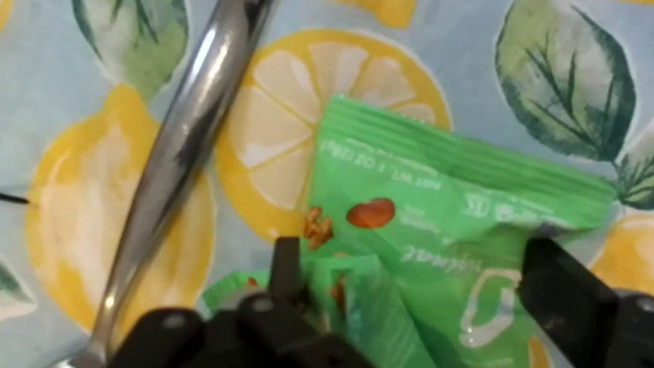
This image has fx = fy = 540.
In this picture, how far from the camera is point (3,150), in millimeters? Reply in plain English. Point (3,150) has a depth from the camera of 180 mm.
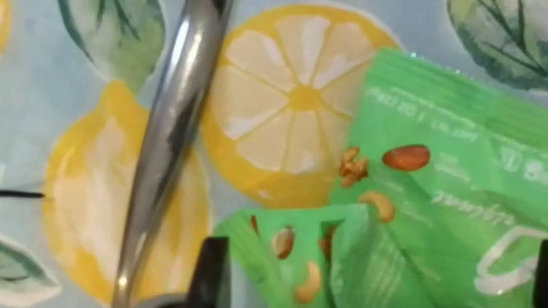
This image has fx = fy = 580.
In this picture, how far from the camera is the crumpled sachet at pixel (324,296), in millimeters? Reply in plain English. The crumpled sachet at pixel (324,296) has a depth from the camera of 170 mm.
